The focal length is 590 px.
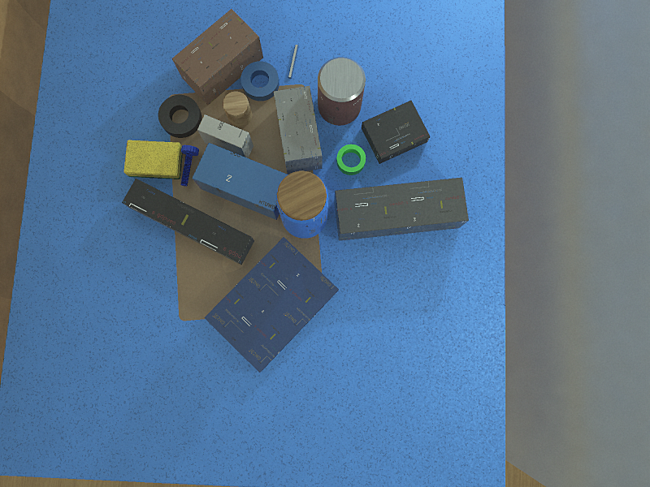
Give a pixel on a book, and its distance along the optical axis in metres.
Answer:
[271,304], 0.939 metres

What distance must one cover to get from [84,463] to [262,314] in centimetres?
35.8

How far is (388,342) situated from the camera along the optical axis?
95.1 cm

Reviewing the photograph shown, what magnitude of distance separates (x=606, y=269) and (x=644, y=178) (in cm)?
15.4

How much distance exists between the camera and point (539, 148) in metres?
1.174

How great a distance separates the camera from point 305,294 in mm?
942

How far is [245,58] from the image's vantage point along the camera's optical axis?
97.8cm

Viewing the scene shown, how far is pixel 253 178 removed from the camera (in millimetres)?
921

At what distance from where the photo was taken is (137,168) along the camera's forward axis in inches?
38.11

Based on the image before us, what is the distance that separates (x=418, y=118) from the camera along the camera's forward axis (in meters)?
0.980

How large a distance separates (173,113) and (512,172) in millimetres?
761

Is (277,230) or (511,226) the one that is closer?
(277,230)

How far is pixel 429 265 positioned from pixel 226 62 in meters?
0.466

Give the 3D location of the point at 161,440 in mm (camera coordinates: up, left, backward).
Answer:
(-308, 256, -925)

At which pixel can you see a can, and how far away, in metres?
(340, 90), 0.902 metres

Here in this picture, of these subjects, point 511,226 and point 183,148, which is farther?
point 511,226

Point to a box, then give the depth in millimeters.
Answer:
(298, 129), 932 millimeters

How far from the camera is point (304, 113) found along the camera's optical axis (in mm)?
936

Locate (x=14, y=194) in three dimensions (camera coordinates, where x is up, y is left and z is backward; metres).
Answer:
(0.095, 0.600, -1.141)
